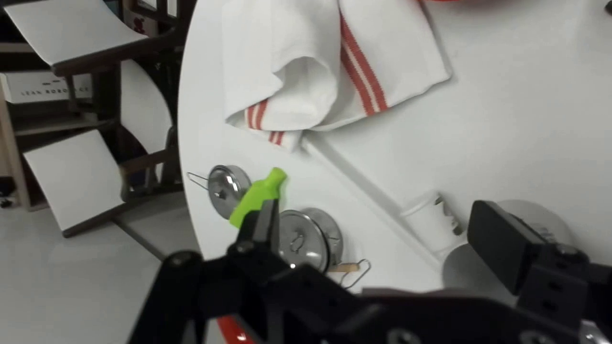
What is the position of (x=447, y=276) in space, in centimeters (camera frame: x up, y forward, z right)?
(-8.7, 28.9, 11.7)

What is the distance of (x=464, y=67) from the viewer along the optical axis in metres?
0.333

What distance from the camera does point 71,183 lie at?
1.271m

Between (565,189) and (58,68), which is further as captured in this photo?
(58,68)

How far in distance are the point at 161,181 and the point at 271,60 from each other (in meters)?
1.228

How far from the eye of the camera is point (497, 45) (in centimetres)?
31.1

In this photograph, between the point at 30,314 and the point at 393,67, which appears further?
the point at 30,314

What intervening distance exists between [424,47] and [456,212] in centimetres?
17.3

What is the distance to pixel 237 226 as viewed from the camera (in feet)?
1.818

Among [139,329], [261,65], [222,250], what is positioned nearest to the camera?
[139,329]

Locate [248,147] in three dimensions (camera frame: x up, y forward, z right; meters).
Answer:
(0.039, 0.565, -0.092)

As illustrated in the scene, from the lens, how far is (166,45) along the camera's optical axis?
1.134 meters

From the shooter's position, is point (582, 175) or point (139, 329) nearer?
point (139, 329)

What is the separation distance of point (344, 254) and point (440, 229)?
0.168 meters

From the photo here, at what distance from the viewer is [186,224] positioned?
1395 mm

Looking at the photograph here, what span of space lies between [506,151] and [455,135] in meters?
0.048

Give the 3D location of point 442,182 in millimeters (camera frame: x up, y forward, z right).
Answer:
(-12, 374, 146)

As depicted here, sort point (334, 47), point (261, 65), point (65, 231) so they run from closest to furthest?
1. point (334, 47)
2. point (261, 65)
3. point (65, 231)

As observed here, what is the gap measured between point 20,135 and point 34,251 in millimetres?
523

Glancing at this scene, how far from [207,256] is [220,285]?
67.2 cm

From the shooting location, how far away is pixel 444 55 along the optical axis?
1.123 ft

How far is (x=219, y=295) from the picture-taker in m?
0.111

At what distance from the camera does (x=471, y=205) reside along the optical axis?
14.19 inches
